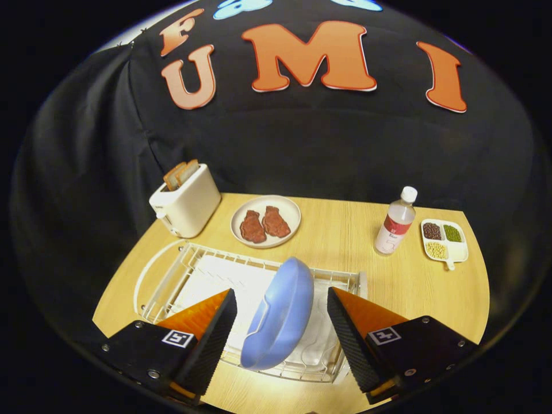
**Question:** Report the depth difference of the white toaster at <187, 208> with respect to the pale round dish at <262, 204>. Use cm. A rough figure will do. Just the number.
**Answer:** -11

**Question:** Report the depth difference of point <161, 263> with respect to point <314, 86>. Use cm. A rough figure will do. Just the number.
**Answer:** 7

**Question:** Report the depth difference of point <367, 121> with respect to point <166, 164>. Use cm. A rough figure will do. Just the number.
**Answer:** -38

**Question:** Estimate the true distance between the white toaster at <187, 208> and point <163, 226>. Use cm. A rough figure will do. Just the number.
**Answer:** 22

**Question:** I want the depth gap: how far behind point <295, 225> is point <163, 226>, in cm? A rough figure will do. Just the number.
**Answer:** 12

